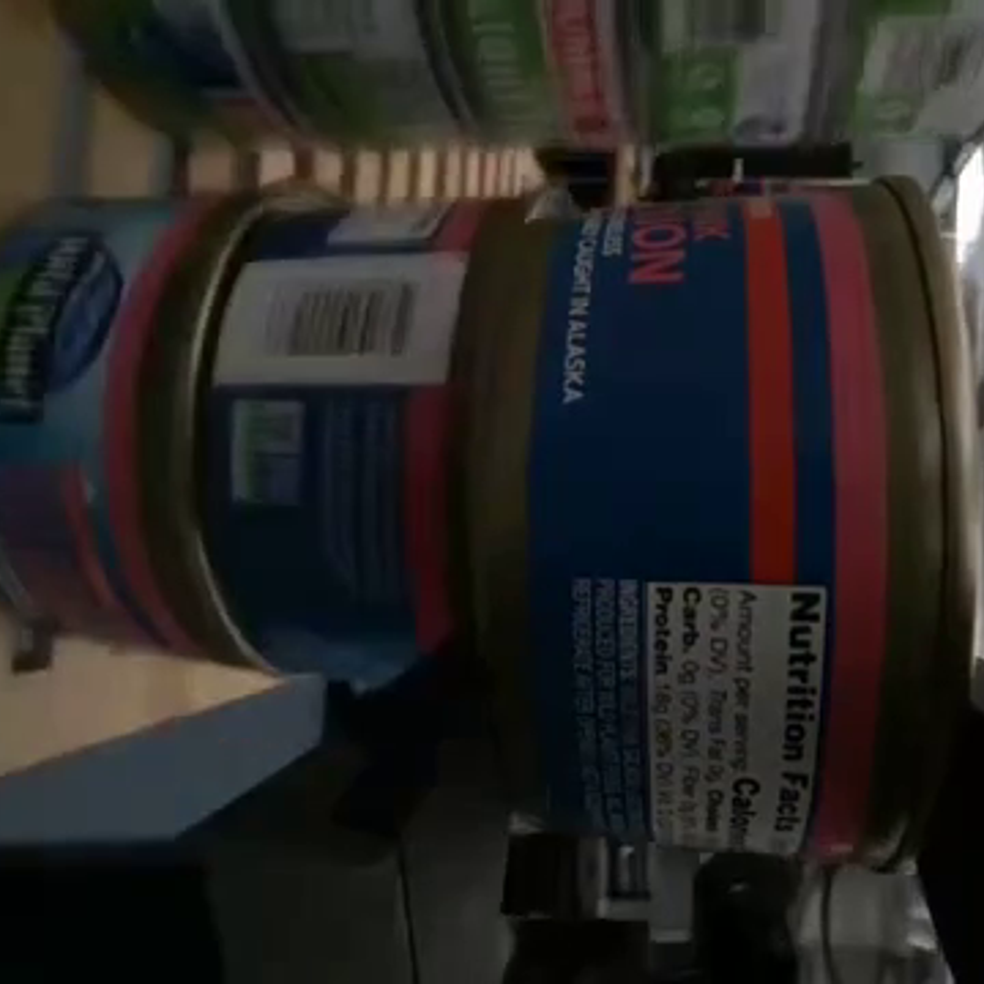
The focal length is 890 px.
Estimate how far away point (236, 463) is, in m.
0.113
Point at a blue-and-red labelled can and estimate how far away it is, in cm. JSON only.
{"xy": [329, 422], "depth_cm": 11.0}
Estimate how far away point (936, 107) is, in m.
0.147
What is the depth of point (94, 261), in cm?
12.2
